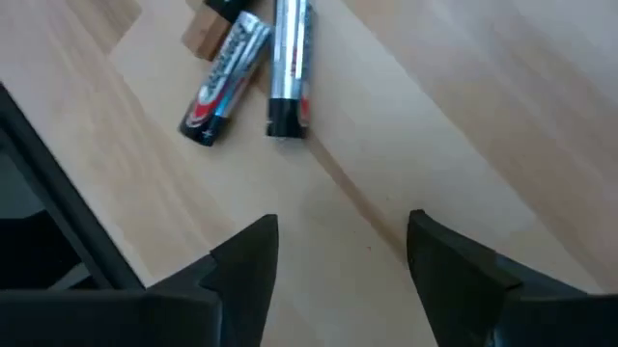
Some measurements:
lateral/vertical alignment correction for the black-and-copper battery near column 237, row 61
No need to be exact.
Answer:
left by 35 mm, up by 55 mm
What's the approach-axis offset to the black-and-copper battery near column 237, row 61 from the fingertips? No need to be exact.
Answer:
13 mm
